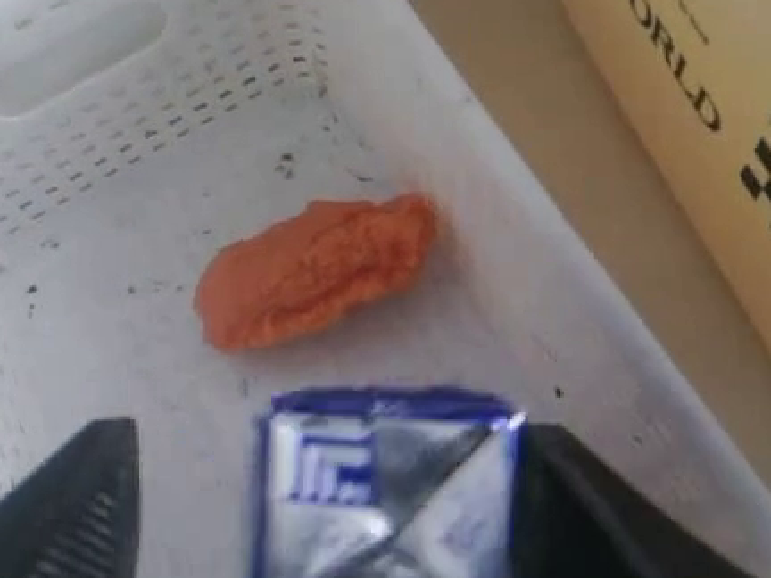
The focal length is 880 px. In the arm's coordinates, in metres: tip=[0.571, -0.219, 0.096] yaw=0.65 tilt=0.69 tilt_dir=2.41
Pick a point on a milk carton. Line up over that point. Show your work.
Milk carton: at (391, 550)
Where the gripper would land: (357, 492)
Offset right in the image ≈ 0.006 m
Offset up in the image ≈ -0.009 m
Image right, in the arm's axes = (cos(yaw), sin(yaw)) = (cos(0.65), sin(0.65)) = (0.796, 0.605)
Image up, in the arm's axes = (-sin(yaw), cos(yaw)) = (-0.605, 0.796)
Move = offset right * image right + offset up * image up = 0.006 * (0.796, 0.605) + (-0.009) * (-0.605, 0.796) = (0.010, -0.004) m
Target = tip + move = (0.571, -0.219) + (0.010, -0.004) = (0.581, -0.223) m
Length of the move = sqrt(0.010^2 + (-0.004)^2) = 0.011 m
Lined up before moving (within 0.02 m)? 0.011 < 0.02, so yes
